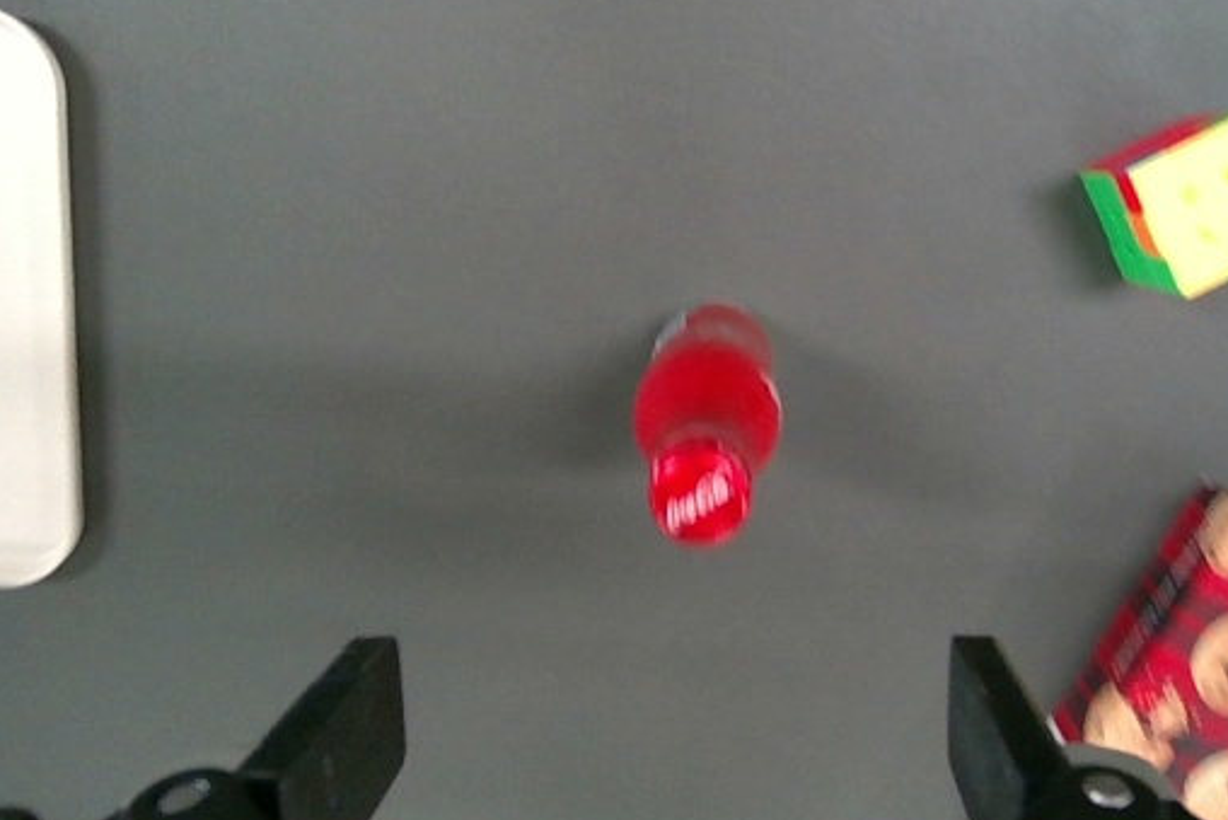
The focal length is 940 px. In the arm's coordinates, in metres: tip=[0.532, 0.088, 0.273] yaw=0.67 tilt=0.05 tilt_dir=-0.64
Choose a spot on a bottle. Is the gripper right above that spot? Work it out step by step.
Bottle: pixel (704, 412)
Spot straight below the gripper: (686, 453)
Gap right in the image ≈ 0.005 m
Gap up in the image ≈ 0.004 m
Image right, in the arm's axes = (cos(yaw), sin(yaw)) = (cos(0.67), sin(0.67)) = (0.784, 0.621)
Image up, in the arm's axes = (-sin(yaw), cos(yaw)) = (-0.621, 0.784)
Move = gap right * image right + gap up * image up = 0.005 * (0.784, 0.621) + 0.004 * (-0.621, 0.784) = (0.001, 0.006) m
Goal = tip + move = (0.532, 0.088) + (0.001, 0.006) = (0.533, 0.094) m
Length of the move = sqrt(0.001^2 + 0.006^2) = 0.006 m
Lined up (within 0.02 m)? 0.006 < 0.02, so yes
